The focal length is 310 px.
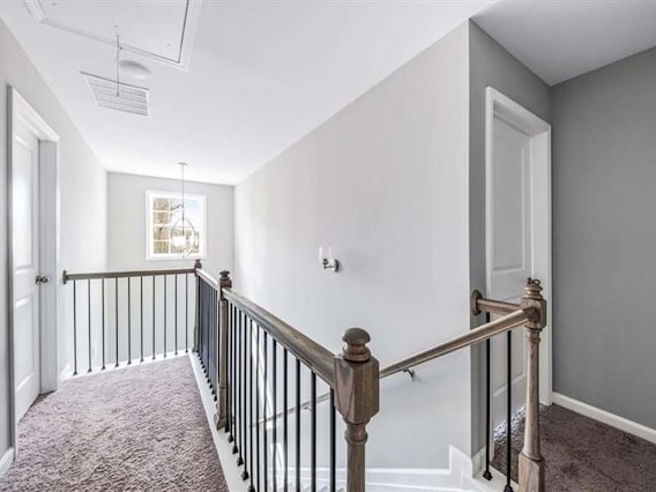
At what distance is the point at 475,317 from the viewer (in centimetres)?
163

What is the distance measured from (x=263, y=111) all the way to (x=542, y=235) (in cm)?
246

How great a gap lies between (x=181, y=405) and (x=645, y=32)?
12.2 ft

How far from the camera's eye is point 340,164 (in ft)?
8.78

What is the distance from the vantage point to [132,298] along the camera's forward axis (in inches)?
212

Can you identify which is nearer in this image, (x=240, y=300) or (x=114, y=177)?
(x=240, y=300)

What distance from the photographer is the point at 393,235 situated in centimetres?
209

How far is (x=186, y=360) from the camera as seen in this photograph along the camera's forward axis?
3059mm

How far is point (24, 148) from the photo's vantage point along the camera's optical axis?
2.16 m

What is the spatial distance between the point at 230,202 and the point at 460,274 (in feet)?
17.5

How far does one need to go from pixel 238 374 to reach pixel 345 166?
1770 mm

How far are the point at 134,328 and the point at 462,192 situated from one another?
19.1 ft

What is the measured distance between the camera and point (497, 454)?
67.6 inches

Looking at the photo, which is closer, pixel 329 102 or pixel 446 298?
pixel 446 298

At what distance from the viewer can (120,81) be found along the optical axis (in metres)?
2.28

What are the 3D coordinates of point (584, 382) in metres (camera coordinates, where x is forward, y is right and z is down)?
(2.10, 1.78, 0.95)

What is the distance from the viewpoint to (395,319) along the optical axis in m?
2.06

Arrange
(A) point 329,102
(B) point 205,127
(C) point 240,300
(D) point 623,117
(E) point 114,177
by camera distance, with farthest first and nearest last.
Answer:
(E) point 114,177 > (B) point 205,127 > (A) point 329,102 > (D) point 623,117 > (C) point 240,300

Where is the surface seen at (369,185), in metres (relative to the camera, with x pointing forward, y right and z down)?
(2.32, 0.31, -0.46)

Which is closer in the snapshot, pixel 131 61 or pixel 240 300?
pixel 240 300

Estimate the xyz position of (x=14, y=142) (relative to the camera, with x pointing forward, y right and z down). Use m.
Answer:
(1.83, -1.85, -0.61)

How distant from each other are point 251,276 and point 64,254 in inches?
104

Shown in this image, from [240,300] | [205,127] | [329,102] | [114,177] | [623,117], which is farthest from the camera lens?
[114,177]
